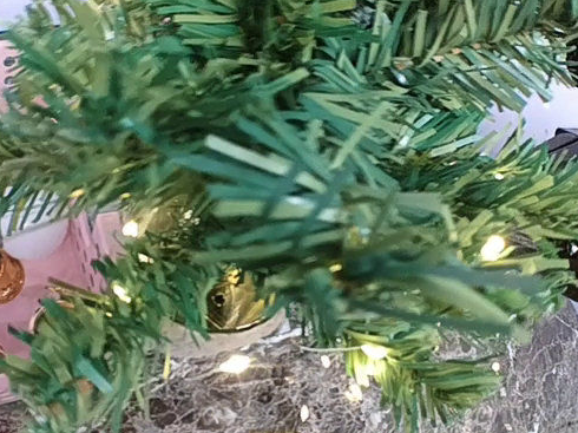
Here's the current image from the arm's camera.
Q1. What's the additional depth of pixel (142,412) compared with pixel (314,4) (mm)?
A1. about 118mm

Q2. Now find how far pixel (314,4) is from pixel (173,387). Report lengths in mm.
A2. about 214mm

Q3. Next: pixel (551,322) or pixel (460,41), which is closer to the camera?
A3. pixel (460,41)

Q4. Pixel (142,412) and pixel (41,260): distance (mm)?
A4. about 113mm

